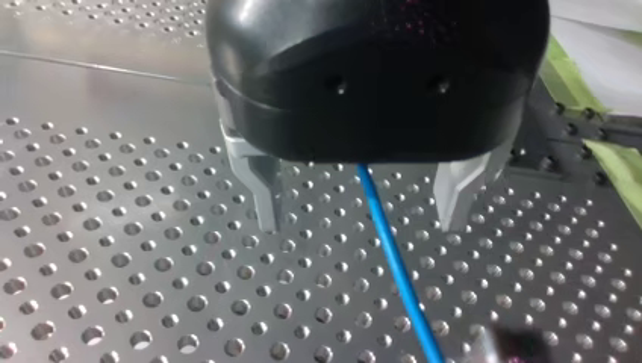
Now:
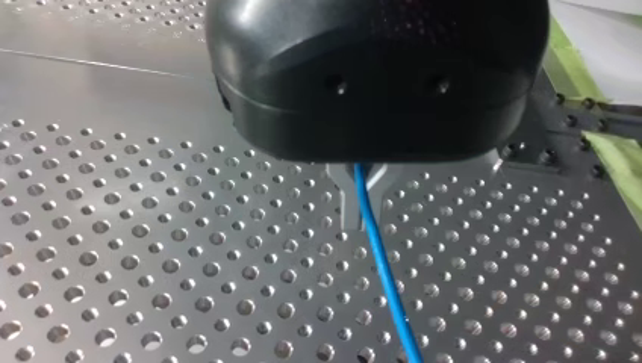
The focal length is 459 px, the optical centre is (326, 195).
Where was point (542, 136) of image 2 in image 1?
[543, 144]
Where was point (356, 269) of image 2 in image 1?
[355, 271]
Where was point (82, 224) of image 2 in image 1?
[73, 221]
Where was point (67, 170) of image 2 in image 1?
[60, 167]
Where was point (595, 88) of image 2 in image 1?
[594, 99]
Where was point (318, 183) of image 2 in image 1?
[317, 185]
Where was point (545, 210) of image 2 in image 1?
[549, 216]
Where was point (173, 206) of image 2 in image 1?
[167, 205]
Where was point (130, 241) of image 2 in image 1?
[122, 238]
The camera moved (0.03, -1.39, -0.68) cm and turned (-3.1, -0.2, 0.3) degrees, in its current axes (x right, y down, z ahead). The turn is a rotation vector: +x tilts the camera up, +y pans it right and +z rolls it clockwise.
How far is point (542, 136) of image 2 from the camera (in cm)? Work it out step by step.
Same point in image 1: (543, 144)
Lens distortion: small
Without the rotation = (543, 144) rotated by (3.1, 0.2, -0.3) degrees = (546, 117)
Parallax in y = 117 − 136 = -19 px
Pixels from centre = 117 − 195 = -78 px
Depth = (focal length × move down − pixels from centre × move ahead) / parallax = (459 × (-1.39) − (-78) × (-0.68)) / (-19) = (-638.01 − 53.04) / (-19) = -691.05 / (-19) = 36.4 cm
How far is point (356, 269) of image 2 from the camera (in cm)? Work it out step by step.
Same point in image 1: (355, 271)
Lens distortion: small
Without the rotation = (355, 271) rotated by (3.1, 0.2, -0.3) degrees = (357, 246)
Parallax in y = 246 − 269 = -23 px
Pixels from centre = 246 − 195 = 51 px
Depth = (focal length × move down − pixels from centre × move ahead) / parallax = (459 × (-1.39) − 51 × (-0.68)) / (-23) = (-638.01 − (-34.68)) / (-23) = -603.33 / (-23) = 26.2 cm
